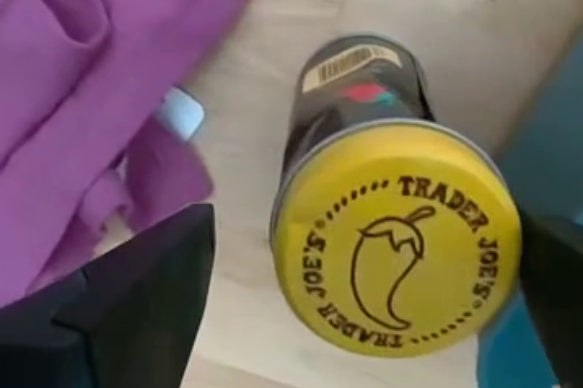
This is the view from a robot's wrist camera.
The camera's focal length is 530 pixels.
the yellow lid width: 47 mm
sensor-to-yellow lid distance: 99 mm
